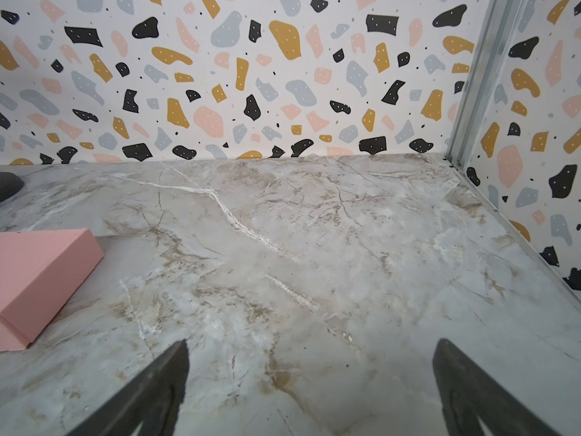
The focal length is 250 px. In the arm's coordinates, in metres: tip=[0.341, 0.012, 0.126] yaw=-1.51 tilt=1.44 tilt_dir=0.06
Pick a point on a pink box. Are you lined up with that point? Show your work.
Pink box: at (20, 284)
Where the gripper would land if it went straight down: below the picture
Error right in the picture: about -0.253 m
Error up in the picture: about 0.098 m
Picture right, in the arm's axes = (cos(yaw), sin(yaw)) = (cos(-1.51), sin(-1.51)) = (0.061, -0.998)
Picture up, in the arm's axes = (-sin(yaw), cos(yaw)) = (0.998, 0.061)
Move = error right * picture right + error up * picture up = -0.253 * (0.061, -0.998) + 0.098 * (0.998, 0.061) = (0.082, 0.258) m
Target = tip + move = (0.341, 0.012) + (0.082, 0.258) = (0.423, 0.270) m
Length of the move = sqrt(0.082^2 + 0.258^2) = 0.271 m
Lined up (within 0.02 m)? 0.271 >= 0.02, so no
